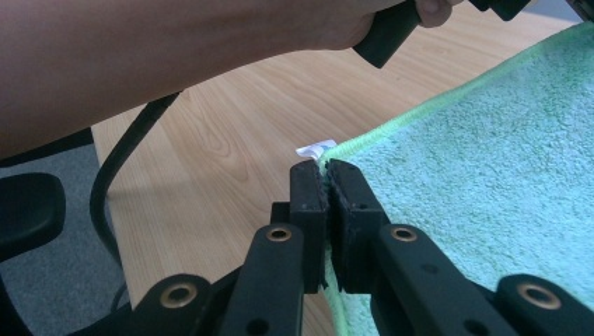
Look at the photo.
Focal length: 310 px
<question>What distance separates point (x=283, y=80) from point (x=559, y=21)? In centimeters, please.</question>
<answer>roughly 39.9 cm</answer>
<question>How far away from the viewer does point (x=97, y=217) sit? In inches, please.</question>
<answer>roughly 9.1 in</answer>
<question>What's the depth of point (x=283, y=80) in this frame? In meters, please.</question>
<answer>roughly 0.357 m</answer>
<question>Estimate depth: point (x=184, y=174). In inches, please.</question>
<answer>roughly 10.0 in</answer>
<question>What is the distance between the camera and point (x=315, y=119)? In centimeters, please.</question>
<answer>roughly 29.4 cm</answer>
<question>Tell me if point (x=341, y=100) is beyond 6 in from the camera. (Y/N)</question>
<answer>Y</answer>
